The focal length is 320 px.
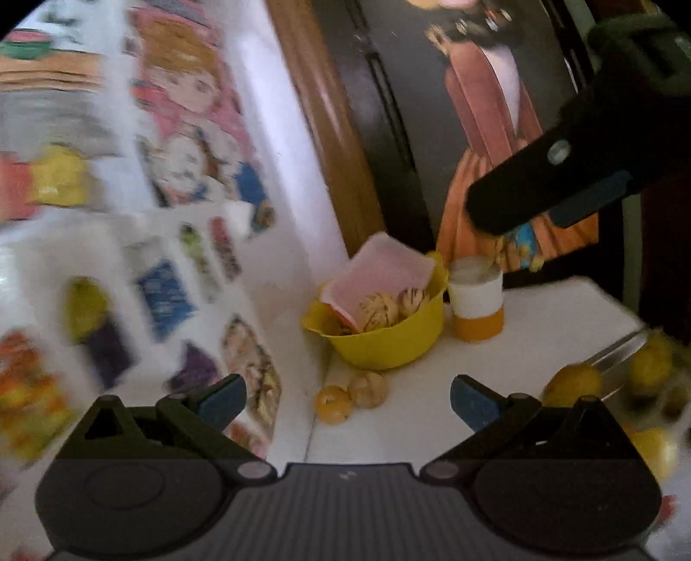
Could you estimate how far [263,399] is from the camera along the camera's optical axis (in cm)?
27.0

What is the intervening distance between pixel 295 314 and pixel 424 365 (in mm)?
190

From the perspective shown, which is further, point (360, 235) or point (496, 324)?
point (360, 235)

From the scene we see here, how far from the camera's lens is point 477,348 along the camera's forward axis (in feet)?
1.386

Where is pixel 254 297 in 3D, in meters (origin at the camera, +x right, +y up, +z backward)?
(-0.097, 0.002, -0.321)

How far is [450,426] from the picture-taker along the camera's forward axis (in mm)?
315

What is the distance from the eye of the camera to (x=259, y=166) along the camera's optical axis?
41.3cm

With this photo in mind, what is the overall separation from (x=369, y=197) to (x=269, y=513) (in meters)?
0.509

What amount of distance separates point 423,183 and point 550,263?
46.3 centimetres

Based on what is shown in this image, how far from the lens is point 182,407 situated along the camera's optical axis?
8.7 centimetres

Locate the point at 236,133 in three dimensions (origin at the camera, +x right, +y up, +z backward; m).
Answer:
(-0.144, 0.212, -0.354)

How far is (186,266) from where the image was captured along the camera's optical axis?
0.705 feet

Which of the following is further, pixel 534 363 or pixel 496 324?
pixel 496 324

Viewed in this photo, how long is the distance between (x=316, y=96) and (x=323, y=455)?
515mm

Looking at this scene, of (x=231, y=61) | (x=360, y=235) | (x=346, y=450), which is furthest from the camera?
(x=360, y=235)

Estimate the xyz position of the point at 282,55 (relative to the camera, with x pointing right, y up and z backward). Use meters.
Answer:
(-0.112, 0.414, -0.419)

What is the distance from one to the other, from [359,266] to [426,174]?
15.76 inches

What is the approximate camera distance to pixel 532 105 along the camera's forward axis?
2.106 feet

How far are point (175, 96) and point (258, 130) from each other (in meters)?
0.219

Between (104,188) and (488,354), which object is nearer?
(104,188)

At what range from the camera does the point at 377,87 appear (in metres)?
0.623

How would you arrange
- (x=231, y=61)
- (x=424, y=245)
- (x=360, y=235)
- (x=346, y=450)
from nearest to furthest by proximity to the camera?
(x=346, y=450) → (x=231, y=61) → (x=360, y=235) → (x=424, y=245)

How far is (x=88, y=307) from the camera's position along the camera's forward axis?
0.384 feet
